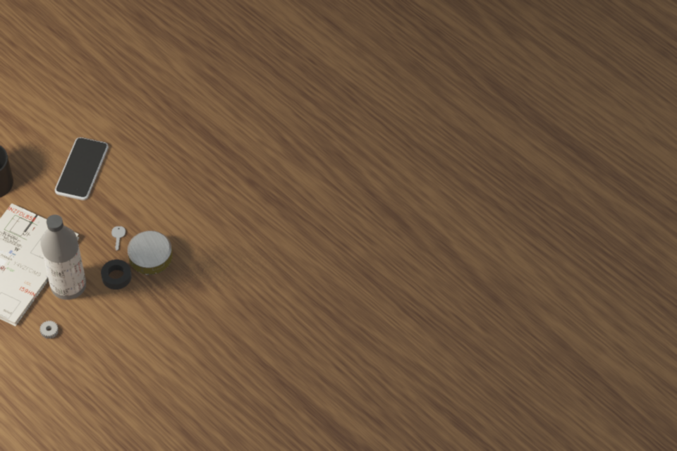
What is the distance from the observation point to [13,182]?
3.905 metres

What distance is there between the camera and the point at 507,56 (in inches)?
160.64

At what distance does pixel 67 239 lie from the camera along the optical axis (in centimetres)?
361.8

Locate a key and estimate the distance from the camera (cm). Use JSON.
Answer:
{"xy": [118, 235], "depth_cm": 383.1}

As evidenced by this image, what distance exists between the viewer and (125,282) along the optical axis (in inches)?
148.04

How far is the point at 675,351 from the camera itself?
12.092ft

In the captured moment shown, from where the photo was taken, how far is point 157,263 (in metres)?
3.758

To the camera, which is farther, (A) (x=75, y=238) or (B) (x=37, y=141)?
(B) (x=37, y=141)

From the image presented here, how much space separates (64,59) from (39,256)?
497 millimetres

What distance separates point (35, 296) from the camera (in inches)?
147.82

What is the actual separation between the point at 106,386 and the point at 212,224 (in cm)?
40.7

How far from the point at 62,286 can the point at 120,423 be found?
0.979ft

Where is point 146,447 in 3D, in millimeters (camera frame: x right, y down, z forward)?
(-351, 405, 3577)

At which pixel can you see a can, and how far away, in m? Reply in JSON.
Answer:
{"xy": [149, 252], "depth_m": 3.770}

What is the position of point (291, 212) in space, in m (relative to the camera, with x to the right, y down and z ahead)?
(-0.093, -0.026, 3.864)

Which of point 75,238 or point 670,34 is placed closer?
point 75,238

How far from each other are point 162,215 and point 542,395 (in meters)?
0.831

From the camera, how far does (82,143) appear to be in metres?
3.949
